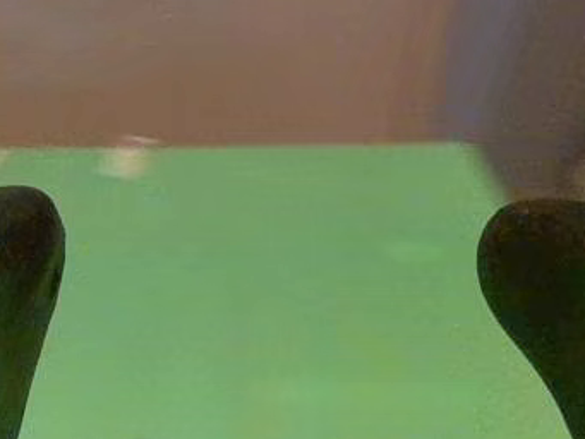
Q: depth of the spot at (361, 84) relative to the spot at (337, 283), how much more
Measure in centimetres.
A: 53.9 cm.
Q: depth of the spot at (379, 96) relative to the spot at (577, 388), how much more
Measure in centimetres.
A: 82.5 cm.
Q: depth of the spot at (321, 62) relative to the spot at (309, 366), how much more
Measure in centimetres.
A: 55.6 cm.
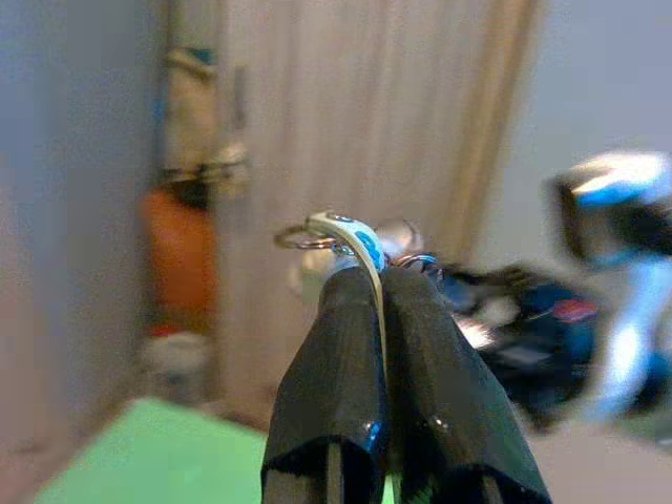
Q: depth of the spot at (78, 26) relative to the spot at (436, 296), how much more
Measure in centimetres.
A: 72.5 cm.
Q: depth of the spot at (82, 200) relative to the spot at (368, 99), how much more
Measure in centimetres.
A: 13.2 cm.
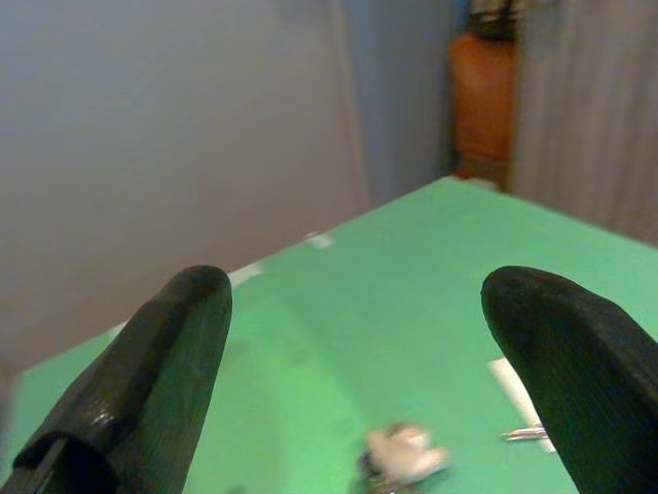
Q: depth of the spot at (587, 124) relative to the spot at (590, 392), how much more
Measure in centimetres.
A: 74.1 cm.
